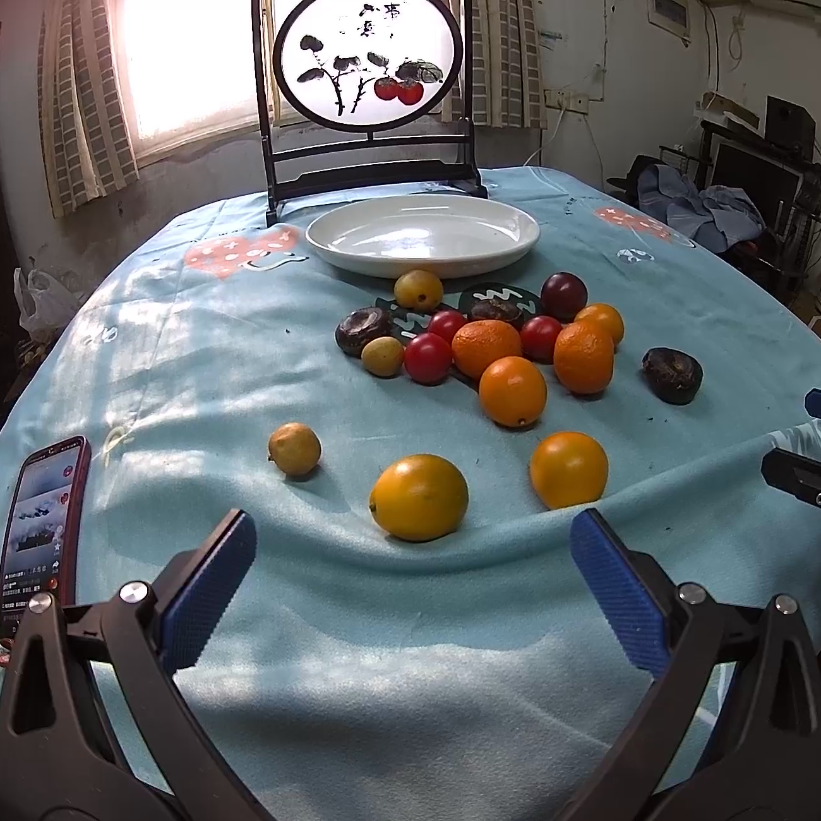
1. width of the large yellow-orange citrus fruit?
The real width of the large yellow-orange citrus fruit is roughly 42 mm.
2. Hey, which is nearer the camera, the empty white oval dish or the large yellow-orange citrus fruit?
The nearer to the camera, of the empty white oval dish and the large yellow-orange citrus fruit, is the large yellow-orange citrus fruit.
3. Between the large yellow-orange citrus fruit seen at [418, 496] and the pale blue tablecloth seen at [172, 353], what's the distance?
Straight-line distance, the large yellow-orange citrus fruit to the pale blue tablecloth: 255 mm.
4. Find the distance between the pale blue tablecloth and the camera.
The depth of the pale blue tablecloth is 281 mm.
